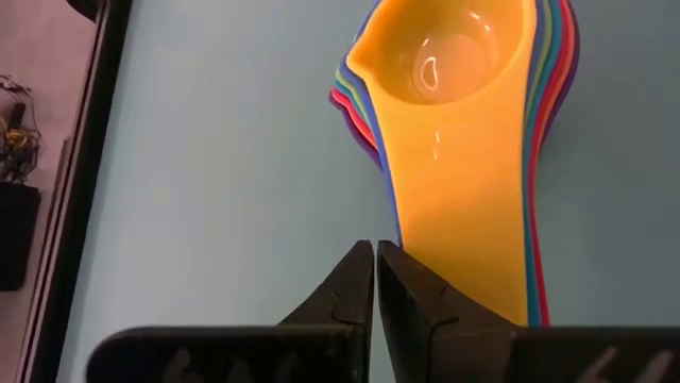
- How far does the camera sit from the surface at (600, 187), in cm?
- Roughly 14.1 cm from the viewpoint.
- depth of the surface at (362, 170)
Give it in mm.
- Approximately 192 mm.
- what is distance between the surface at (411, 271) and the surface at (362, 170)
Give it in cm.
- Best guess: 11.6 cm.
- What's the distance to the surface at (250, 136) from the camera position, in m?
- I'd estimate 0.234 m.
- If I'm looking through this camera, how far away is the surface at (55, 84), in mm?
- Roughly 2429 mm.
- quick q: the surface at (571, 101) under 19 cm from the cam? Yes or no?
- yes
